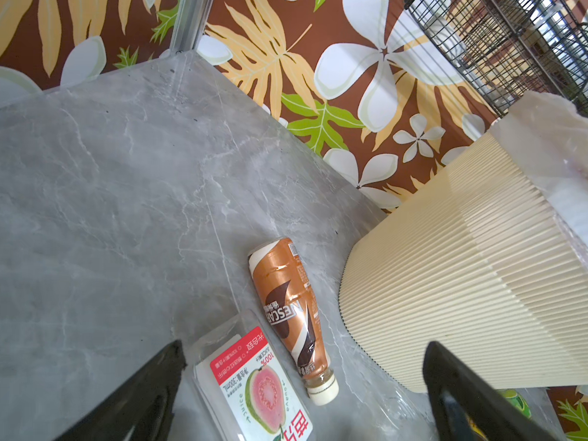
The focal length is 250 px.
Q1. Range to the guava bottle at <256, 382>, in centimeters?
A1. 20.2 centimeters

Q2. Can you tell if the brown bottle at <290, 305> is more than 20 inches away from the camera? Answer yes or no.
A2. No

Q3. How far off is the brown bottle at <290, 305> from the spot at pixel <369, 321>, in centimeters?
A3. 12.4 centimeters

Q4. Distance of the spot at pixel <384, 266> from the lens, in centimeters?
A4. 31.0 centimeters

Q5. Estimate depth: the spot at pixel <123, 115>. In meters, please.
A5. 0.320 meters

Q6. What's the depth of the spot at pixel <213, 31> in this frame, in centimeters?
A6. 49.5 centimeters

